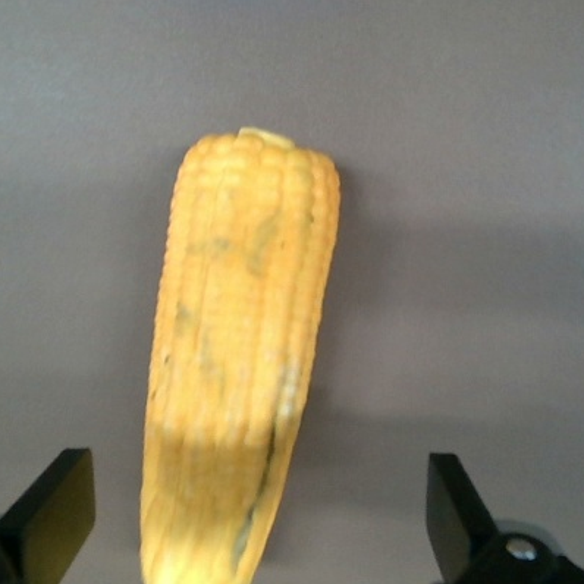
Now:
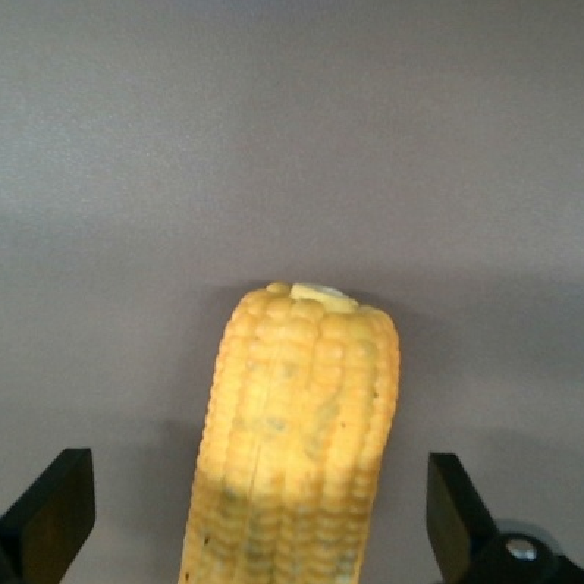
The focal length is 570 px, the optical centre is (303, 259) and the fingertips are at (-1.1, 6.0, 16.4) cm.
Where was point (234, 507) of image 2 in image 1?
[187, 324]
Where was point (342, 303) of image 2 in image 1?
[282, 141]
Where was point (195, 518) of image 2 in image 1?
[158, 344]
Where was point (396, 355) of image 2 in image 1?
[334, 189]
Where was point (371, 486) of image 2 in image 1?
[313, 307]
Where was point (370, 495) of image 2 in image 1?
[311, 316]
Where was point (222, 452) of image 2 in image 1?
[177, 279]
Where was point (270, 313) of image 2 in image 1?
[215, 148]
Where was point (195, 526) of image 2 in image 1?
[158, 350]
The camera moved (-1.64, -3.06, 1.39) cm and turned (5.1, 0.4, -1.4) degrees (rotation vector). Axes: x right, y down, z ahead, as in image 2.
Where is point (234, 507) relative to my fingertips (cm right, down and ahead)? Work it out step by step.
Match in image 1: (187, 324)
Lens distortion: small
Corrected for the turn = (187, 324) rotated by (-5.1, -0.4, 1.4) degrees = (179, 373)
Shift in y = 373 - 507 = -134 px
Pixels from centre = 373 - 259 = 114 px
Depth = (focal length * move down - pixels from centre * move ahead) / shift = (570 * (-3.06) - 114 * 1.39) / (-134) = (-1744.2 - 158.46) / (-134) = -1902.66 / (-134) = 14.2 cm
Right of the camera = (x - centre x) * depth / focal length = (234 - 303) * 14.2 / 570 = -1.7 cm
Down from the camera = (y - centre y) * depth / focal length = (507 - 259) * 14.2 / 570 = 6.2 cm
From the fingertips = (right, down, depth) - fingertips = (-1.7, 6.2, 14.2) - (-1.1, 6.0, 16.4) = (-0.6, 0.2, -2.2) cm
Is that point where the fingertips would close? yes
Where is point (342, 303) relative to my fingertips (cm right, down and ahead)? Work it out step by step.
Match in image 1: (282, 141)
Lens distortion: small
Corrected for the turn = (282, 141) rotated by (-5.1, -0.4, 1.4) degrees = (281, 193)
Shift in y = 193 - 303 = -110 px
Pixels from centre = 193 - 259 = -66 px
Depth = (focal length * move down - pixels from centre * move ahead) / shift = (570 * (-3.06) - (-66) * 1.39) / (-110) = (-1744.2 - (-91.74)) / (-110) = -1652.46 / (-110) = 15.0 cm
Right of the camera = (x - centre x) * depth / focal length = (342 - 303) * 15.0 / 570 = 1.0 cm
Down from the camera = (y - centre y) * depth / focal length = (303 - 259) * 15.0 / 570 = 1.2 cm
From the fingertips = (right, down, depth) - fingertips = (1.0, 1.2, 15.0) - (-1.1, 6.0, 16.4) = (2.1, -4.8, -1.4) cm
Is that point where the fingertips would close? no
